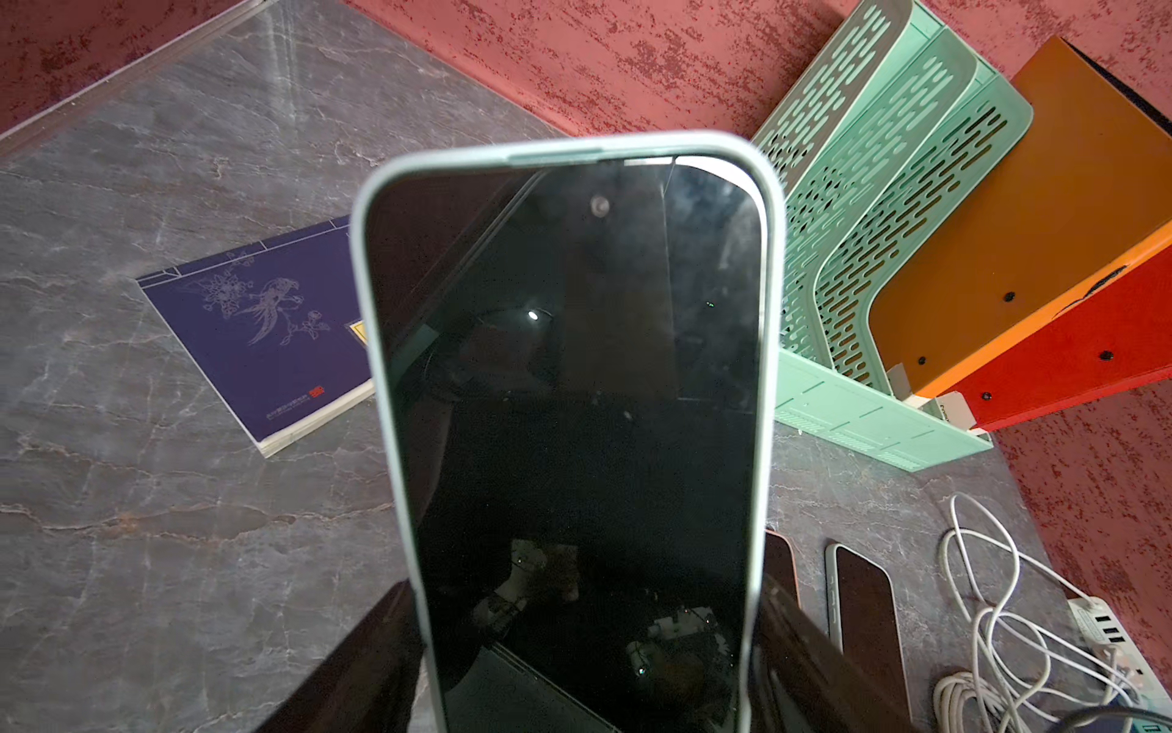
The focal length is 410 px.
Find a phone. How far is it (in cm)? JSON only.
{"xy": [567, 273], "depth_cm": 7.5}
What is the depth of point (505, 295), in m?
0.08
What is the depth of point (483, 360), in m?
0.08
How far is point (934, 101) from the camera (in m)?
0.37
